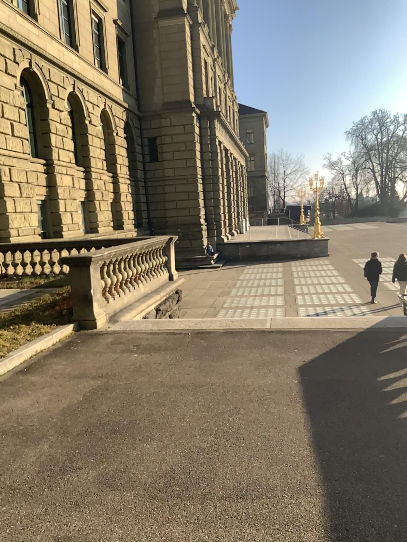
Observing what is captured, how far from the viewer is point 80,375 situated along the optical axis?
4.44 metres

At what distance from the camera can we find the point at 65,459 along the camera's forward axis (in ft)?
9.57

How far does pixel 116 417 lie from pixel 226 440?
0.94 meters

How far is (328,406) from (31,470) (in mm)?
2162

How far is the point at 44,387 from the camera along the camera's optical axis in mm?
4156

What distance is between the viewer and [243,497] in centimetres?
245

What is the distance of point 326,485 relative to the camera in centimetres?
253

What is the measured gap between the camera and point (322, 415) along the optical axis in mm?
3365

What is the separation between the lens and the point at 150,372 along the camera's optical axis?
4.44 m

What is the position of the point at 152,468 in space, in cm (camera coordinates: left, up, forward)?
(31, -125, 278)

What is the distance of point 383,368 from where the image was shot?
422 centimetres

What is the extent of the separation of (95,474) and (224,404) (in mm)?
1240

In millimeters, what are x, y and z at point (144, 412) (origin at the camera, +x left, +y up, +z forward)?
(461, -1168, 3564)

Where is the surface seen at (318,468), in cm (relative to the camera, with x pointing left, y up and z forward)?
(-69, -121, 269)

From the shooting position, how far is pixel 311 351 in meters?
4.86
